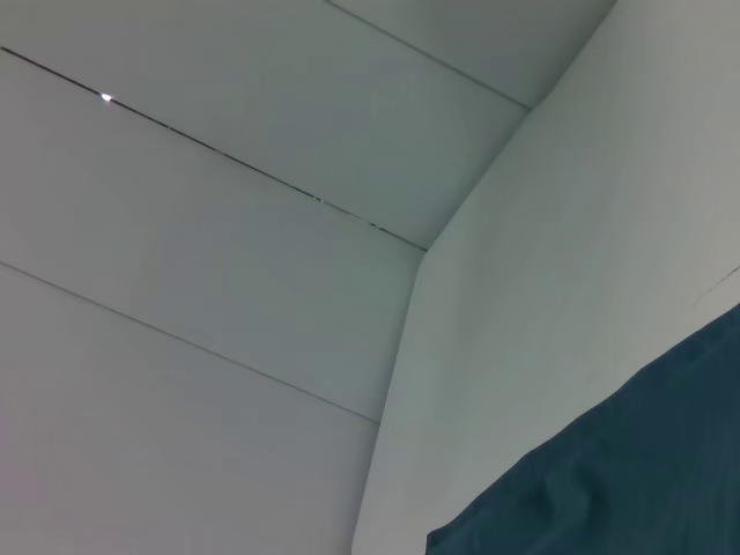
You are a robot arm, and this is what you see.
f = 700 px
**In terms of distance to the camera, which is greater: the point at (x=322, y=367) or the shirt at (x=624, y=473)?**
the point at (x=322, y=367)

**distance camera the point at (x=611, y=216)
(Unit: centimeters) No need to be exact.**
64 cm

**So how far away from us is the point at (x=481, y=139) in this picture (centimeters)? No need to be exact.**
114 cm

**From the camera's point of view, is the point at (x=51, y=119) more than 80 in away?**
no

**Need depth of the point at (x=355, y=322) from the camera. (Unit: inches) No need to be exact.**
47 in

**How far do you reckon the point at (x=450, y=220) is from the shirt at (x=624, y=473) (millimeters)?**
861 mm

